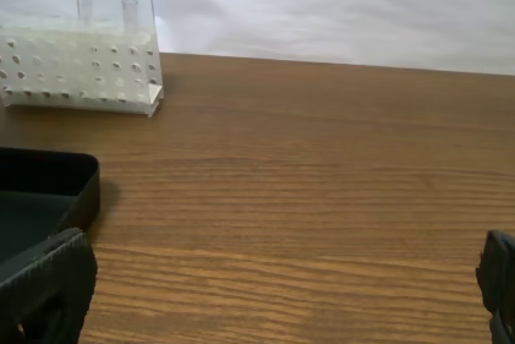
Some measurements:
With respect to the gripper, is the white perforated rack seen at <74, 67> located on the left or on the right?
Left

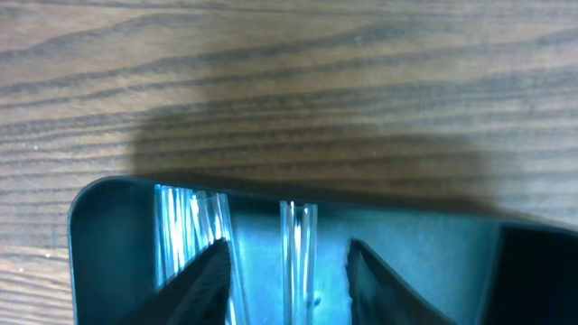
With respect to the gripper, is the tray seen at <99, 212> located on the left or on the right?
Left

